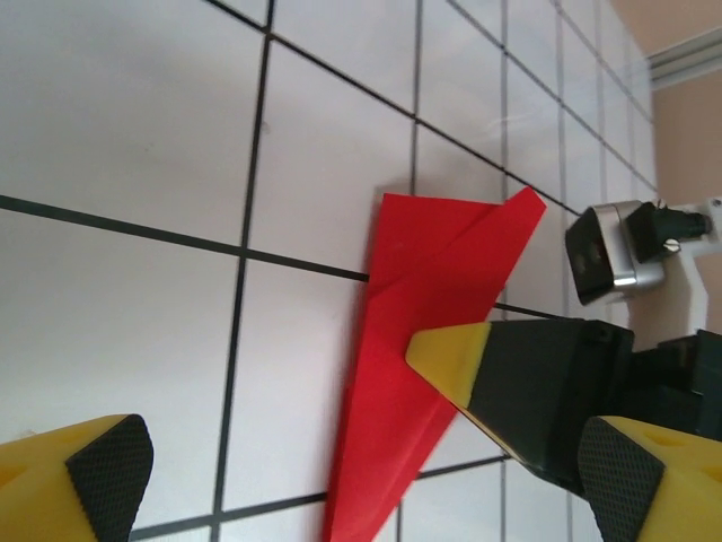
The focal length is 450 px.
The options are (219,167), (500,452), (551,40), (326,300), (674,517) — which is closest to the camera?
(674,517)

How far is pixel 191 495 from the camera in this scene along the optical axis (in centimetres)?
15.8

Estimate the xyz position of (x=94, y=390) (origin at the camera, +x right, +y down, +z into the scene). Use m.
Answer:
(-0.084, 0.037, 0.141)

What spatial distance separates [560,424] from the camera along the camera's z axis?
6.33 inches

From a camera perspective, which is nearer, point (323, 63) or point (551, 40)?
point (323, 63)

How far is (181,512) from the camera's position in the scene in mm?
155

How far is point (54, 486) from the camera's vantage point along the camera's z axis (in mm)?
68

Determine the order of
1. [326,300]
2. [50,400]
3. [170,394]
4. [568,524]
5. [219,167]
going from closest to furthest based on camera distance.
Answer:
1. [50,400]
2. [170,394]
3. [219,167]
4. [326,300]
5. [568,524]

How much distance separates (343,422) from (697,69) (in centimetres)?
77.4

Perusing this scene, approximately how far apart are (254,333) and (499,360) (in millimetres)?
97

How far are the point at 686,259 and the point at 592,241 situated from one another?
0.120 ft

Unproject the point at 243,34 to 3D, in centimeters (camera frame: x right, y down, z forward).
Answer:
(-4.9, -10.2, 18.9)

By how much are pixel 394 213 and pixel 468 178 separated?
3.35 inches

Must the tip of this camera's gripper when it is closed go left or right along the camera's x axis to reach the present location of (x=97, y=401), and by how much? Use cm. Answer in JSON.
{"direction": "left", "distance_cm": 8.5}

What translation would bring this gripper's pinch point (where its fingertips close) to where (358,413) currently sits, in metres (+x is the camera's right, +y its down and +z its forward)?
(-0.002, 0.030, 0.112)

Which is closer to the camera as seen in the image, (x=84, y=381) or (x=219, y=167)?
(x=84, y=381)

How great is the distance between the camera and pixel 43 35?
14.0 cm

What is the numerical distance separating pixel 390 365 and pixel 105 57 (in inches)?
6.67

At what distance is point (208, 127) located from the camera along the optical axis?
0.175m

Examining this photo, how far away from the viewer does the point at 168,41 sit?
167 mm

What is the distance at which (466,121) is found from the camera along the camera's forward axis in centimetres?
30.0

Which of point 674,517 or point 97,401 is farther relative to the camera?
point 97,401

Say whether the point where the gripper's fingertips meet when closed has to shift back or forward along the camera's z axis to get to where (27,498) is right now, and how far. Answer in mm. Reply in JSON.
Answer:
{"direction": "back", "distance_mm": 31}

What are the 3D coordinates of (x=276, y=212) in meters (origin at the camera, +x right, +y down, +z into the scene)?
(-0.035, -0.026, 0.193)

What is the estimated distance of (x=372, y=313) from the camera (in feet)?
0.711

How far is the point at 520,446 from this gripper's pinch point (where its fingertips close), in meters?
0.093

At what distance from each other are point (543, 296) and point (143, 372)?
0.977 ft
